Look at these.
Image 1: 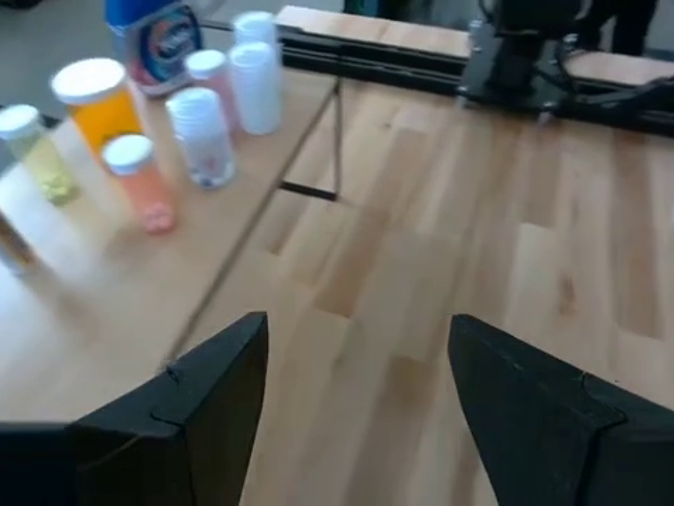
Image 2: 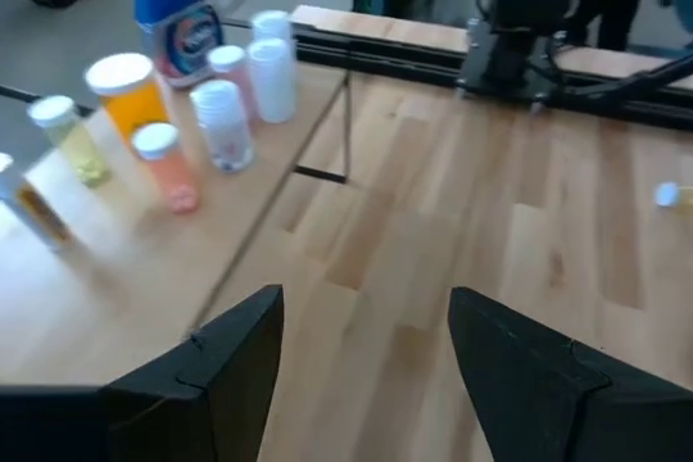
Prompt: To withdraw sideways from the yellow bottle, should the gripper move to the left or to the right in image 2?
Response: right

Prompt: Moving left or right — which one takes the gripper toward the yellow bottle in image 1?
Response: left

